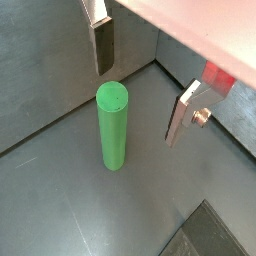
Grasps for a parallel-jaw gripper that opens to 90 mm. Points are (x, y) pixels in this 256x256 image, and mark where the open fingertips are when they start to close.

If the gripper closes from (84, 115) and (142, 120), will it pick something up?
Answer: Yes

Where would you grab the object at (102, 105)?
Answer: [[89, 121], [136, 119]]

